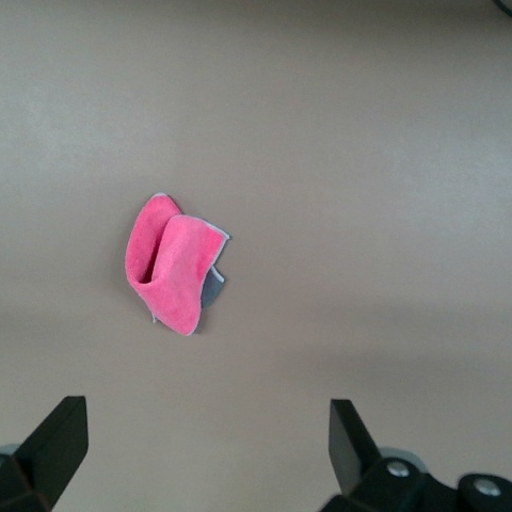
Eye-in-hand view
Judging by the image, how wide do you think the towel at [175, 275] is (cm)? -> Something like 14.0 centimetres.
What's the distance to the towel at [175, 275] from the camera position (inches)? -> 20.4 inches.
